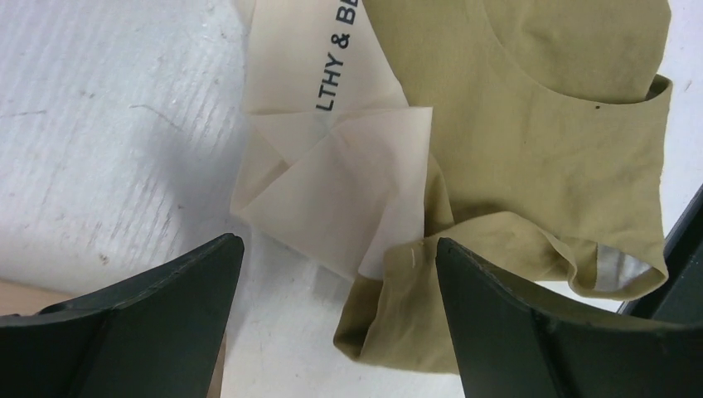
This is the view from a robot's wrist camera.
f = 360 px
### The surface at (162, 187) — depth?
14.7 cm

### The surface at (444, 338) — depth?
15.2 cm

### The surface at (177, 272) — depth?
9.9 cm

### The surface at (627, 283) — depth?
19.8 cm

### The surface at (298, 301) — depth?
17.6 cm

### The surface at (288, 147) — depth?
15.5 cm

